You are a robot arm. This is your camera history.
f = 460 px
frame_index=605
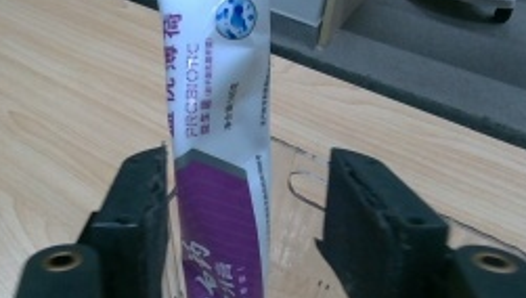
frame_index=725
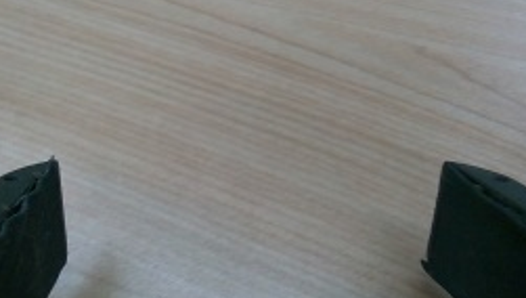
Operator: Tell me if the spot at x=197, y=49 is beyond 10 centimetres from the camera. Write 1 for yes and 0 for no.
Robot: 1
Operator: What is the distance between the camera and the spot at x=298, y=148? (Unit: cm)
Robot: Roughly 12.8 centimetres.
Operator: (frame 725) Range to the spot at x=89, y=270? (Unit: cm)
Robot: Roughly 10.5 centimetres.
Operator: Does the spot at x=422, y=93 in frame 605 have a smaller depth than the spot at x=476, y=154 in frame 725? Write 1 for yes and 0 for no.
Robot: 0
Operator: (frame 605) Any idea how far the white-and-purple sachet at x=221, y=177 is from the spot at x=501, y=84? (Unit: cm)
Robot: Roughly 155.0 centimetres.
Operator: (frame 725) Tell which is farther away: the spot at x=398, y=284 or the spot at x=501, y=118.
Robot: The spot at x=501, y=118.
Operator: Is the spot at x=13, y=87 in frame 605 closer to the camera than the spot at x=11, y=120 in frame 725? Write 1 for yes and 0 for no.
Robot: 0
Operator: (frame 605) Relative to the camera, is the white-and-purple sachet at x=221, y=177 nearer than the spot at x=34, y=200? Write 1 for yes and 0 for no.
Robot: 1
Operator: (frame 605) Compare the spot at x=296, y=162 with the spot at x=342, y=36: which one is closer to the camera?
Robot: The spot at x=296, y=162.
